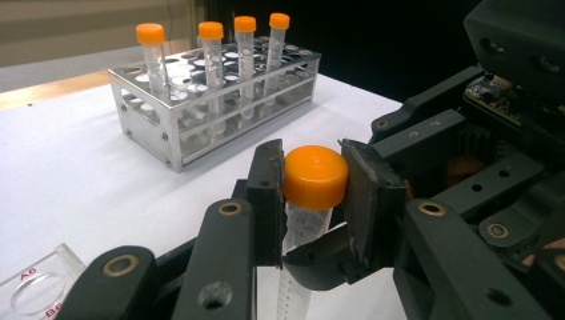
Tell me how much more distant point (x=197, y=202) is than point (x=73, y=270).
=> 134 mm
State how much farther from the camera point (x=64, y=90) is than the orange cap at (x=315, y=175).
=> 337 mm
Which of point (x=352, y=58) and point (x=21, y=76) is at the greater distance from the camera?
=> point (x=21, y=76)
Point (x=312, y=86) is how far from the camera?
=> 426 mm
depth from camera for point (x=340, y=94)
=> 476 mm
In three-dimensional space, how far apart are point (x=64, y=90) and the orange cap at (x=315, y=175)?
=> 487 mm
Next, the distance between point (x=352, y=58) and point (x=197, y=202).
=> 988 mm
